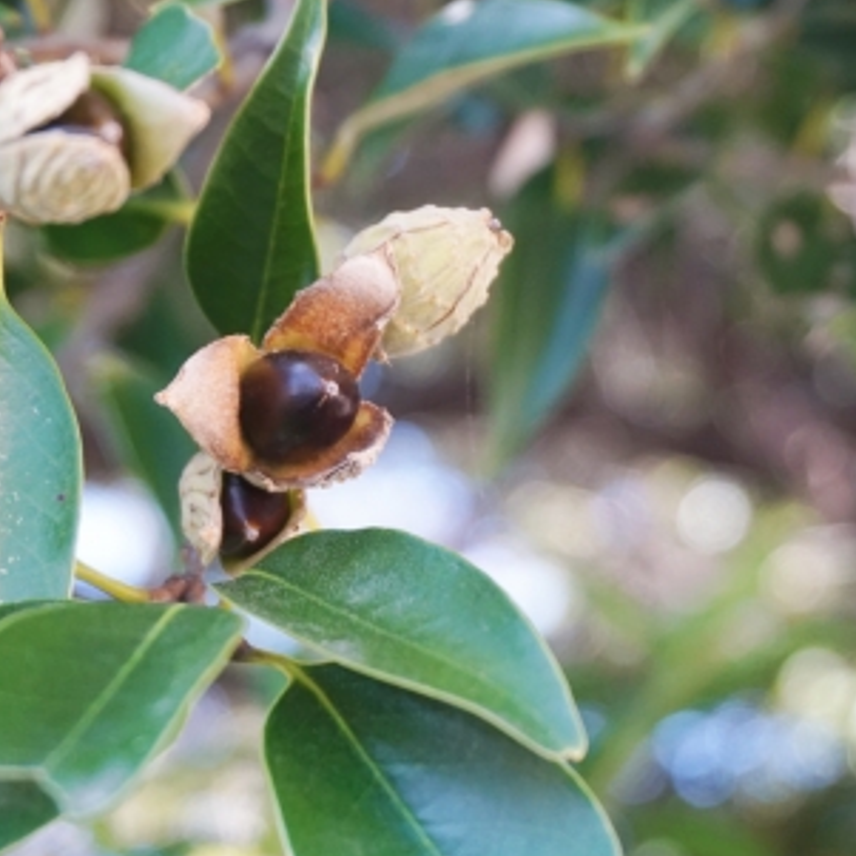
Going straight from the split nut husk at x=294, y=385 to the green leaf at x=263, y=186 covers 1.5 inches.
From where the picture was taken, the split nut husk at x=294, y=385 is about 8.5 inches away.
The green leaf at x=263, y=186 has a depth from the camera of 9.6 inches.
The range from the camera to point x=231, y=206 is 9.6 inches.
